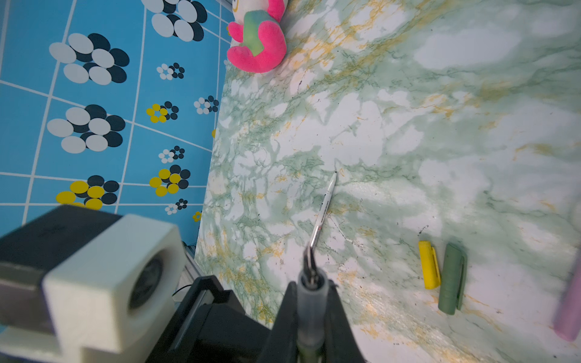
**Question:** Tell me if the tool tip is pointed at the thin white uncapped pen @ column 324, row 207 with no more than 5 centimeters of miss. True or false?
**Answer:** false

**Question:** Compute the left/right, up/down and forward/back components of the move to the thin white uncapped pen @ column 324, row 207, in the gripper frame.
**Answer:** right: 2.8 centimeters, down: 7.9 centimeters, forward: 17.6 centimeters

